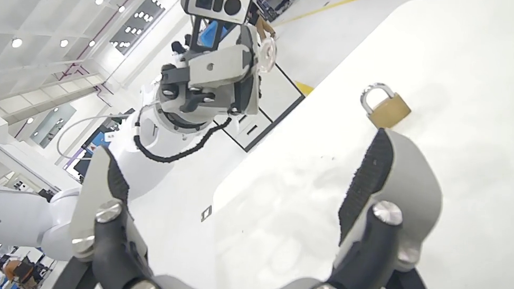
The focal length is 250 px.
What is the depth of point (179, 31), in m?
5.765
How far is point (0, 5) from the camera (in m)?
3.454
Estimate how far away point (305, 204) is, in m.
0.339
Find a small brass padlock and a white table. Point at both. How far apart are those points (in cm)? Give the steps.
Small brass padlock: at (386, 105), depth ≈ 30.2 cm
White table: at (477, 86), depth ≈ 25.4 cm
Difference in the image plane ≈ 7.6 cm
Depth difference = 30.2 - 25.4 = 4.8 cm
Total distance = √(difference in the image plane² + depth difference²) = √(7.6² + 4.8²) = 9.0 cm
